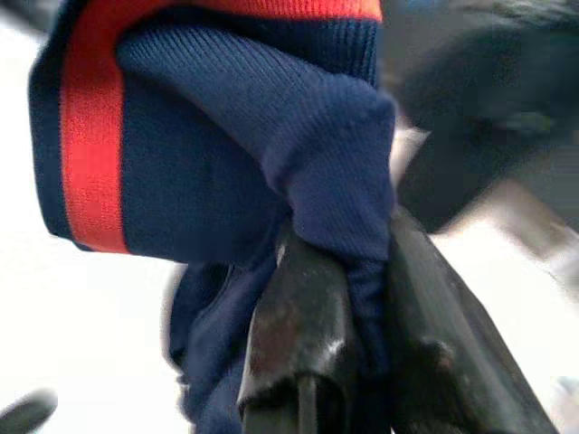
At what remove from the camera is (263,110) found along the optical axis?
66 millimetres

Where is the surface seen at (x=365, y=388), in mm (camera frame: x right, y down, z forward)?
(13, 29, 61)

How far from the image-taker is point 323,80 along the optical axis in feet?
0.205

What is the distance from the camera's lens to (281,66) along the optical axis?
0.066 metres

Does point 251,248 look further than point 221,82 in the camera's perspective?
Yes

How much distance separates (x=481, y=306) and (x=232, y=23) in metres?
0.069

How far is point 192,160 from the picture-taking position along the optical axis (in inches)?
3.78

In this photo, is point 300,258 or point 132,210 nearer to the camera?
point 300,258

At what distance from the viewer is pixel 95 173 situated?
9.7 cm

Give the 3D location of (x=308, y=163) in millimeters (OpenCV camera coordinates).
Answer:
(3, -9, 62)

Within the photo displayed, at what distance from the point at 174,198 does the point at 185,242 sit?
0.048 feet

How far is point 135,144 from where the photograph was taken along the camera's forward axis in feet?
0.310

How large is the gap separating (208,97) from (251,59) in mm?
12

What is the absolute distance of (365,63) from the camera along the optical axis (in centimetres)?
6.7

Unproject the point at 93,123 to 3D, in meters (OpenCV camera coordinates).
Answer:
(-0.050, -0.023, 0.092)

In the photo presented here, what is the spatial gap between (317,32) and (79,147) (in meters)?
0.068

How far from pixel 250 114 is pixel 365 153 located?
23mm

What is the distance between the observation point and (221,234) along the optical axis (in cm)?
10.6

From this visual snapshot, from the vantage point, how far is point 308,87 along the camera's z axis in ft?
0.206

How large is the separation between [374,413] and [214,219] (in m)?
0.064

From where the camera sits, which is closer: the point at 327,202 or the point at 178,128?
the point at 327,202
